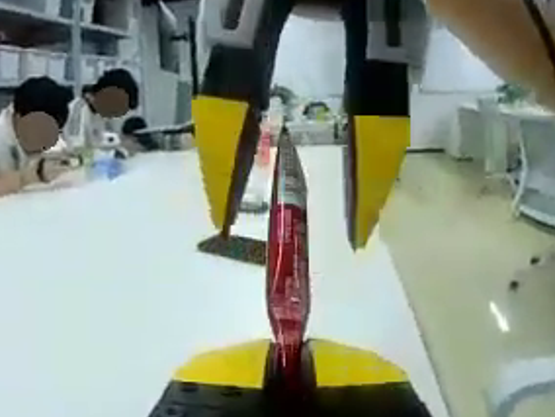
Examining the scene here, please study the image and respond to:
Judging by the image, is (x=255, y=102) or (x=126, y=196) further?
(x=126, y=196)

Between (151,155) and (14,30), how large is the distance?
2158 mm

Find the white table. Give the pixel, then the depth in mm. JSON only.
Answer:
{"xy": [63, 343], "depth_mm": 436}

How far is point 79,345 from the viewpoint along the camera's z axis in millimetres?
435

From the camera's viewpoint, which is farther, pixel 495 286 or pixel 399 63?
pixel 495 286

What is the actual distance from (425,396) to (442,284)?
1.869 meters

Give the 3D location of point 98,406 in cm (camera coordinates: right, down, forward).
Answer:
(-17.1, 19.4, 33.7)

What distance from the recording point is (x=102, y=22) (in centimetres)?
405.2

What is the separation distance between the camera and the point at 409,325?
1.480ft

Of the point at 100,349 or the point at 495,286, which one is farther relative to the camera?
the point at 495,286

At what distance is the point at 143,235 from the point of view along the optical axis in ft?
2.689

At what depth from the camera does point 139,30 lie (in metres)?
4.563

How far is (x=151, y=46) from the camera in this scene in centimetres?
472.1

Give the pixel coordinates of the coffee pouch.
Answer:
(286, 265)

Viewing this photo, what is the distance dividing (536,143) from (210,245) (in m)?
1.636

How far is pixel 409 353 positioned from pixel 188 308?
28.6 centimetres

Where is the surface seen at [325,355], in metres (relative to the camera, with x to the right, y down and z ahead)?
(0.012, 0.038, 0.102)

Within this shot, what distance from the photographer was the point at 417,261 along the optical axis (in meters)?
2.348

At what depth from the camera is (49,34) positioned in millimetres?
3135
